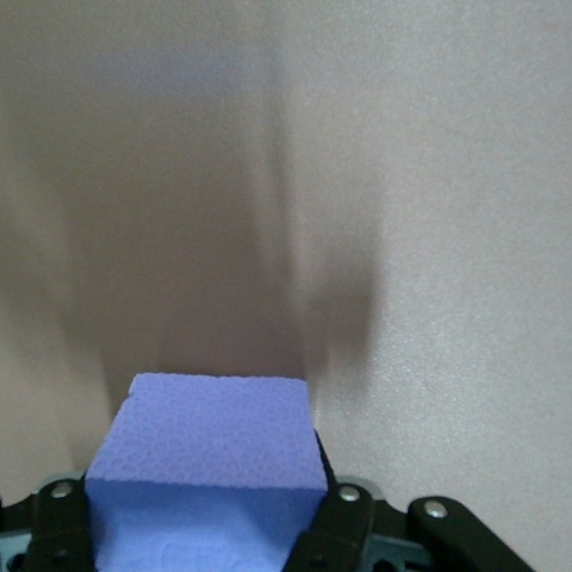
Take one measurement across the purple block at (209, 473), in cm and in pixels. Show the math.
Physical size ~ 5.9 cm
Opposite edges: (87, 473), (323, 473)
Size in the image = 323 - 87 = 236 px
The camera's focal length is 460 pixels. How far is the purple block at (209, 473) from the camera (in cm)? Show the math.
Depth = focal length * physical size / size in the image = 460 * 5.9 / 236 = 11.5 cm
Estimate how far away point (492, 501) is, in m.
0.163
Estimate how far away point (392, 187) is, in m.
0.140
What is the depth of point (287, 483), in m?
0.113
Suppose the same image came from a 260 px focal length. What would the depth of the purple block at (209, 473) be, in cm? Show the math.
Depth = focal length * physical size / size in the image = 260 * 5.9 / 236 = 6.5 cm
